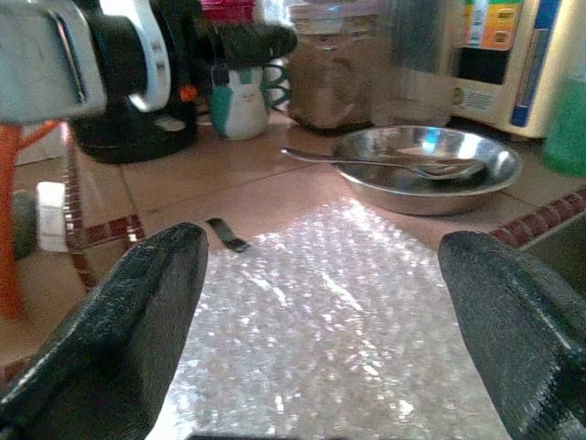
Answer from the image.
depth at the surface at column 555, row 139:
0.345 m.
distance between the surface at column 555, row 139 and the surface at column 345, row 252:
0.260 m.
the surface at column 313, row 333 depth value:
0.178 m.
closer one (the surface at column 345, row 252, the surface at column 470, row 133):
The surface at column 345, row 252.
closer to camera (the surface at column 214, row 143 vs the surface at column 262, row 369):
The surface at column 262, row 369.
depth reading for the surface at column 472, row 110:
0.416 m.
Euclidean distance the surface at column 472, row 110 to the surface at column 470, row 133:
0.077 m.
